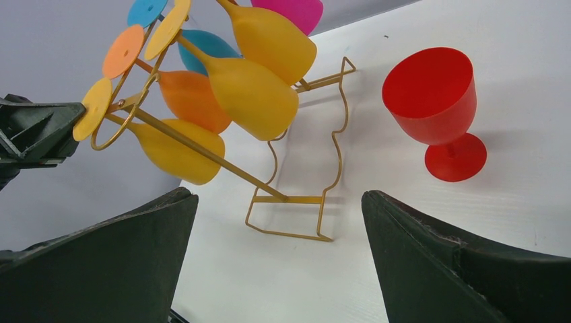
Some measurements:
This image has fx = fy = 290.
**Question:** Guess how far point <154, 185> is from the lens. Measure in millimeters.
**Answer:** ~820 millimeters.

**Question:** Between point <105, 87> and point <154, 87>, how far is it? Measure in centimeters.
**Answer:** ~53.7 centimeters.

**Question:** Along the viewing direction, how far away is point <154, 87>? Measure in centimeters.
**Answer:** ~81.2 centimeters.

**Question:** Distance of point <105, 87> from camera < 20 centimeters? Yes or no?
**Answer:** No.

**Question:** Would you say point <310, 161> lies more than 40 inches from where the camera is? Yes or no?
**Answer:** No.

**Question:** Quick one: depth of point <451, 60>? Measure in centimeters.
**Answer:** ~28.1 centimeters.

